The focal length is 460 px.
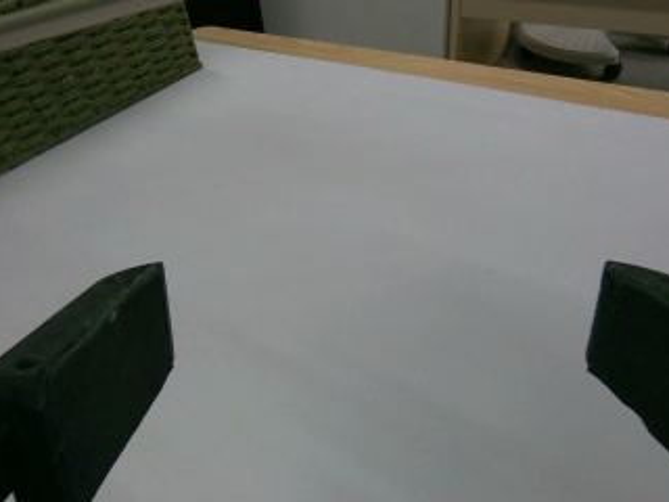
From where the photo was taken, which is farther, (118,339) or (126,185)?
(126,185)

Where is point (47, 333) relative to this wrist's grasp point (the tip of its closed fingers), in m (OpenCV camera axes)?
(-0.054, 0.006, -0.043)

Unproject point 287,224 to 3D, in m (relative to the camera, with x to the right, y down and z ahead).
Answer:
(-0.032, -0.018, 0.311)

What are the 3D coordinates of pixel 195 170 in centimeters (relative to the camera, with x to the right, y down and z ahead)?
(-11.5, -6.6, 37.5)

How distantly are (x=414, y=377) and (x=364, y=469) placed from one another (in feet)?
0.161

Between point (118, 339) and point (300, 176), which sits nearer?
point (118, 339)

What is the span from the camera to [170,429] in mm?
212

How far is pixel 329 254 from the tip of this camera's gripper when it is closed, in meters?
0.174

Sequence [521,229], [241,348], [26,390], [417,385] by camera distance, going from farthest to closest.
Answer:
[521,229]
[241,348]
[417,385]
[26,390]

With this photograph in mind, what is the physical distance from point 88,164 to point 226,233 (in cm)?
18.1

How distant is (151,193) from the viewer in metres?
0.357

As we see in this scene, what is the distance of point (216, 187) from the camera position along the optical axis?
354 millimetres

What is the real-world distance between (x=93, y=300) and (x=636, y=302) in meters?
0.092

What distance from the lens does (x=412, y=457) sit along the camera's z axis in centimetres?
19.1

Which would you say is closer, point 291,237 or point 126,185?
point 291,237

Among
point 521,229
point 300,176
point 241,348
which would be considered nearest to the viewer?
point 241,348

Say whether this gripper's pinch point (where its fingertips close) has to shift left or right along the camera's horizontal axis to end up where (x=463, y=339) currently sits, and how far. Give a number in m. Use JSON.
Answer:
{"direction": "right", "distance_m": 0.055}

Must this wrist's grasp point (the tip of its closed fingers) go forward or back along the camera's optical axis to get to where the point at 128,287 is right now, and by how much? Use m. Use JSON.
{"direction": "back", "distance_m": 0.033}

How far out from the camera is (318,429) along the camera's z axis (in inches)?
8.06

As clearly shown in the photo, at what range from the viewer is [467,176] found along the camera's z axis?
0.328m

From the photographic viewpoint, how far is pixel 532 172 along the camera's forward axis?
323 millimetres

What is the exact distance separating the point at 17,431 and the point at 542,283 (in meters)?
0.246

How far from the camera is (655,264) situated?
0.250 meters

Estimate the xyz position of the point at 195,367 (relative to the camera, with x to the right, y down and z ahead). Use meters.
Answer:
(-0.072, 0.060, 0.236)

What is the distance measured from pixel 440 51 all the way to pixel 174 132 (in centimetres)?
127.2

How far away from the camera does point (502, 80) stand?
473 mm

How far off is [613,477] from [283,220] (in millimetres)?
229
